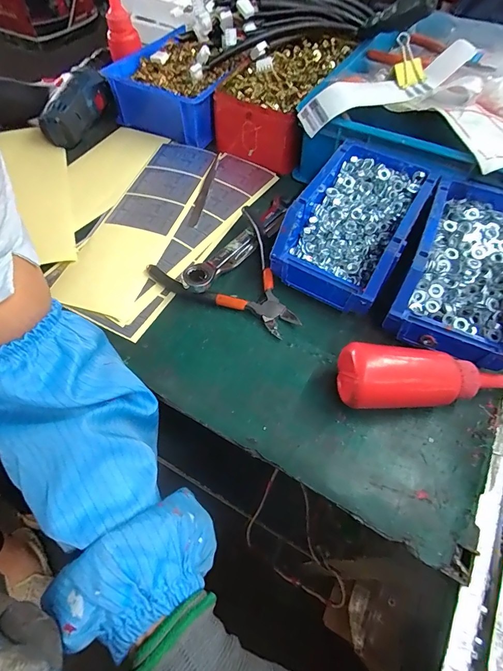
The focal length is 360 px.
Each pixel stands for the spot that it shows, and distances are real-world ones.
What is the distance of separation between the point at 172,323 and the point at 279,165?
0.869ft

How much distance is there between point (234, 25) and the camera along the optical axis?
0.48m

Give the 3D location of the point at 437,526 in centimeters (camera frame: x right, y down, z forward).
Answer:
(12.4, 12.7, 24.2)

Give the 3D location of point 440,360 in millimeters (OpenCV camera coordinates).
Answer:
(143, 19, 275)

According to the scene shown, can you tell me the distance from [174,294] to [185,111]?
252 millimetres

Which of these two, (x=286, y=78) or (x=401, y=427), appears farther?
(x=286, y=78)

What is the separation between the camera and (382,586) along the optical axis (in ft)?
2.00

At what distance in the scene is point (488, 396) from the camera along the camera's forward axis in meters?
0.30

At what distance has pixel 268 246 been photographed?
0.37m

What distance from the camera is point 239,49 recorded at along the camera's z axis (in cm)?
48.8

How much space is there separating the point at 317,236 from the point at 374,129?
0.471 feet

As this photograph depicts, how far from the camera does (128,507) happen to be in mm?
223

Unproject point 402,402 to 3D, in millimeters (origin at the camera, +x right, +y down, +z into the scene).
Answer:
(116, 51, 279)

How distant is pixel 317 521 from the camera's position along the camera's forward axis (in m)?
0.66

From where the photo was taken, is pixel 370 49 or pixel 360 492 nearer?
pixel 360 492

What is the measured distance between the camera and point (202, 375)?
305 mm

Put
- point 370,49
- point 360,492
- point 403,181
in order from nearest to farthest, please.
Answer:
point 360,492, point 403,181, point 370,49

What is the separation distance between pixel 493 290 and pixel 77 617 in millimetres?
369

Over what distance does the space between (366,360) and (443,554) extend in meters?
0.13

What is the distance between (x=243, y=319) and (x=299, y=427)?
114mm

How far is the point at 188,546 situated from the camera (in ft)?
0.72

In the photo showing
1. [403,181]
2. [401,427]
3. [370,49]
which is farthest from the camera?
[370,49]

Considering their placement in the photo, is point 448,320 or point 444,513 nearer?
point 444,513
